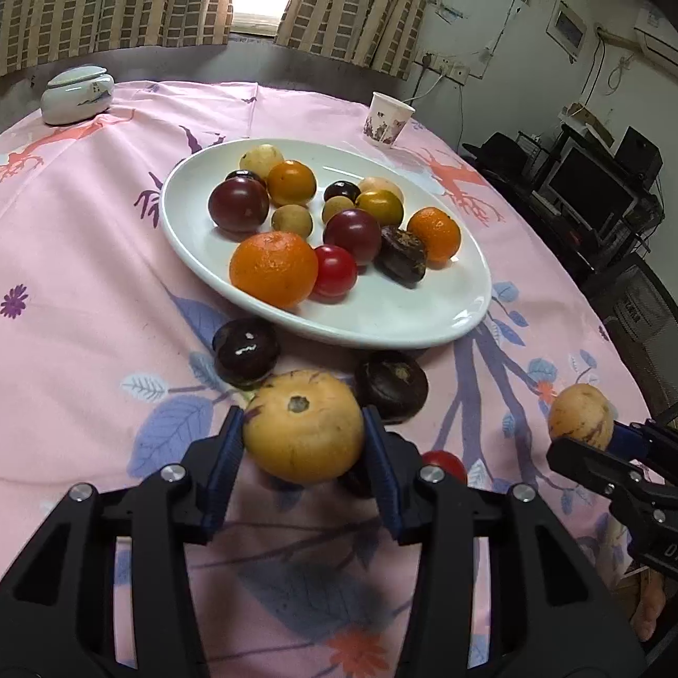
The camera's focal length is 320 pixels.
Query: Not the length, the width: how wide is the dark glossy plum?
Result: Somewhere near 3.1 cm.
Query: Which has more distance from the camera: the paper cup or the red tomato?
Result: The paper cup, I'd say.
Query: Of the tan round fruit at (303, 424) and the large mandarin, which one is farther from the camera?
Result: The large mandarin is more distant.
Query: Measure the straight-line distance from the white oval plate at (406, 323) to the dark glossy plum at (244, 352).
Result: It's about 11.1 cm.
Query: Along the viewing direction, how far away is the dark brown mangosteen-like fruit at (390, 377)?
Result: Roughly 15.6 cm.
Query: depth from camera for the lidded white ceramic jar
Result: Looks like 31.1 cm.
